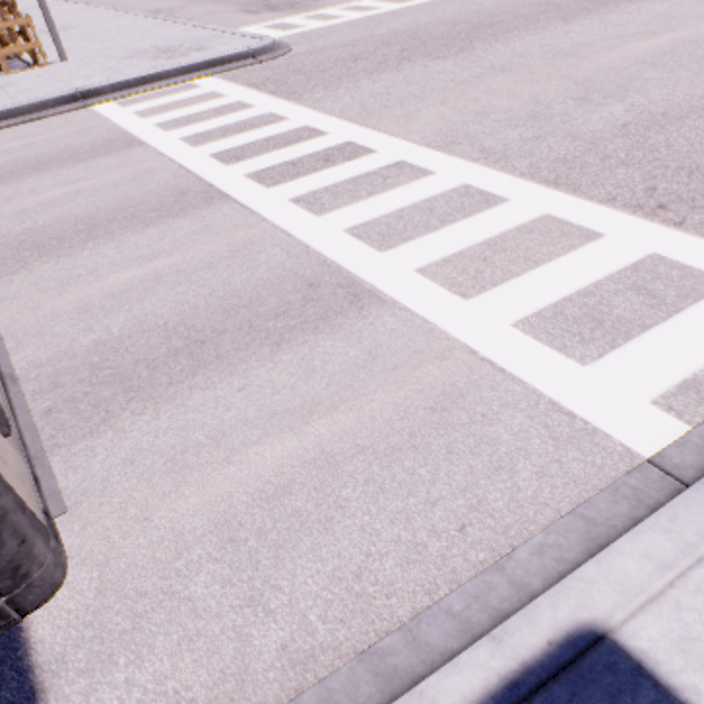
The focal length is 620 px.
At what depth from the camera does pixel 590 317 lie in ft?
17.5

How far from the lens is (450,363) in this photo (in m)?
5.05

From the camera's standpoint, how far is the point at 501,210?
737 centimetres

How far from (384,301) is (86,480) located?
305 cm

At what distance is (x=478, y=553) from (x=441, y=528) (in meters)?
0.29

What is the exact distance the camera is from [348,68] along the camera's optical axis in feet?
47.7

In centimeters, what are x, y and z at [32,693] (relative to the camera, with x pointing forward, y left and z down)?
(313, 169, 181)

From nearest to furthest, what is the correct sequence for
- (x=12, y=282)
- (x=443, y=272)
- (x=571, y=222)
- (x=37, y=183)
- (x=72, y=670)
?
1. (x=72, y=670)
2. (x=443, y=272)
3. (x=571, y=222)
4. (x=12, y=282)
5. (x=37, y=183)

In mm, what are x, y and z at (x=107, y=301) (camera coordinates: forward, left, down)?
(6764, 2571, -485)

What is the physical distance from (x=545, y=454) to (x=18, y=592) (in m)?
3.22

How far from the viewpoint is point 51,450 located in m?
4.80

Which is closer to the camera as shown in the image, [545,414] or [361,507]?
[361,507]

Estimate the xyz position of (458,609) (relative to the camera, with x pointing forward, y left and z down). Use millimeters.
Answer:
(3118, -567, 1371)

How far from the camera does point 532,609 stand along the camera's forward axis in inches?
111

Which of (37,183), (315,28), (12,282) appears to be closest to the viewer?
(12,282)

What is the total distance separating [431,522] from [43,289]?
5535 millimetres

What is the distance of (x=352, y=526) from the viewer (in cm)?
378

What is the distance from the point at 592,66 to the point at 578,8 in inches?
240

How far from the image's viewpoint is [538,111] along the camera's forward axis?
1026 cm

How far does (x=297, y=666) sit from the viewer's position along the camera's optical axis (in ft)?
10.0

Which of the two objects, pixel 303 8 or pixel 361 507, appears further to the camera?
pixel 303 8

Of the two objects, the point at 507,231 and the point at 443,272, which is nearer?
the point at 443,272

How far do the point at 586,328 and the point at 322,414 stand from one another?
2.34 meters
